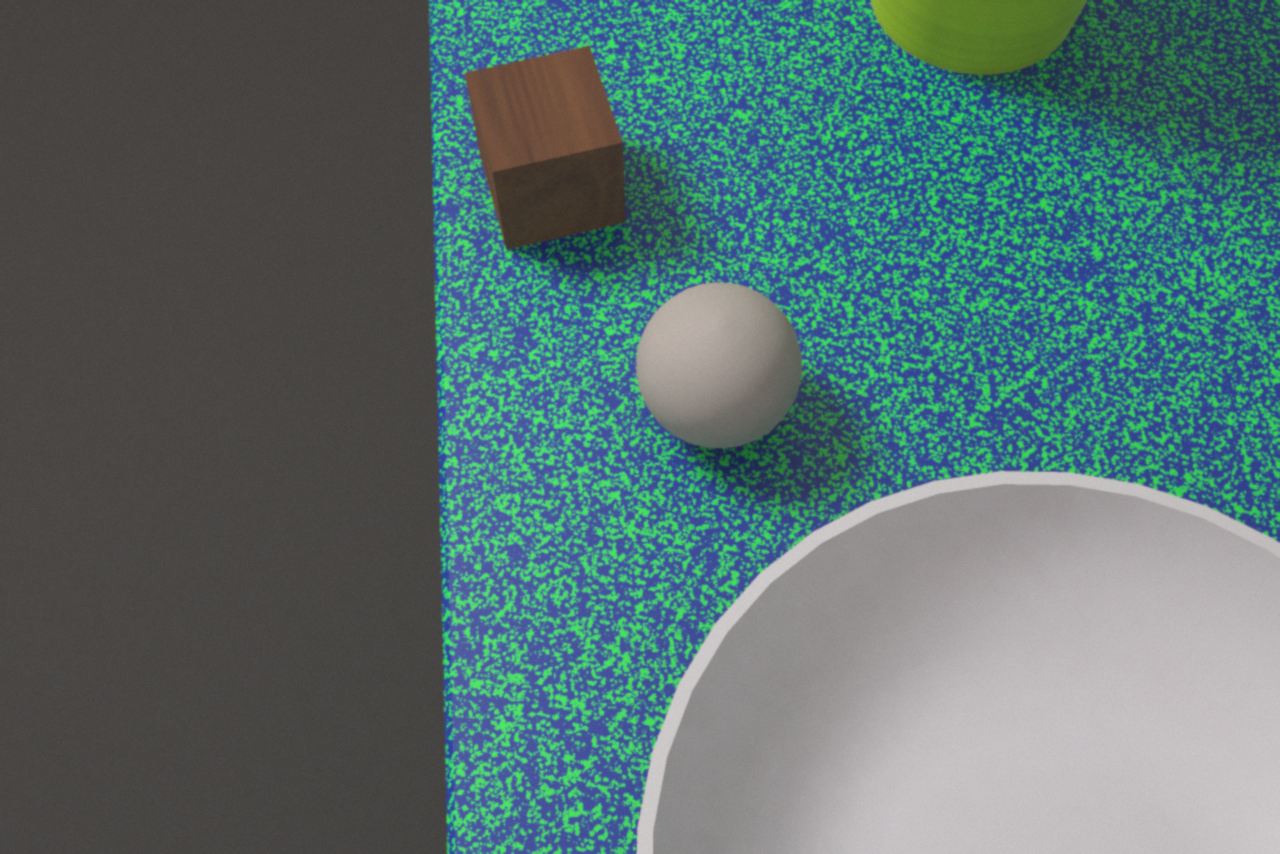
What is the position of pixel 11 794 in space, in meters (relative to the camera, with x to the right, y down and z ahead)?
(-0.450, 0.263, 0.961)

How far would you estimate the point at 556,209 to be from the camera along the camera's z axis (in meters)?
0.354

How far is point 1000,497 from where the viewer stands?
0.290 metres

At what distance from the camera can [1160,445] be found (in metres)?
0.334

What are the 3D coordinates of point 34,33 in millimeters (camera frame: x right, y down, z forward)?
(-585, -380, 1298)

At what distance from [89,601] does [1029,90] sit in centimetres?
86.6

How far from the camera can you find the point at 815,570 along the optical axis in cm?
28.5

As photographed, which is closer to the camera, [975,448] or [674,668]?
[674,668]

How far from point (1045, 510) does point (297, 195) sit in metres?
1.019

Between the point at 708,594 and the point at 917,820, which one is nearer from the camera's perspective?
the point at 917,820

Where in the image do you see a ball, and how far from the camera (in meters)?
[719, 365], 0.303 meters

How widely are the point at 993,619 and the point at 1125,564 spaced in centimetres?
3.1

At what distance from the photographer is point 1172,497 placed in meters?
0.285

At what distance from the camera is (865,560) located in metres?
0.291

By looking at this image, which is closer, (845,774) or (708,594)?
(845,774)

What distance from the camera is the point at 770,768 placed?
11.23 inches

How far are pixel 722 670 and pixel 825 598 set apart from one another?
0.030 m

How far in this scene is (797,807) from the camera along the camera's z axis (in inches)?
11.28
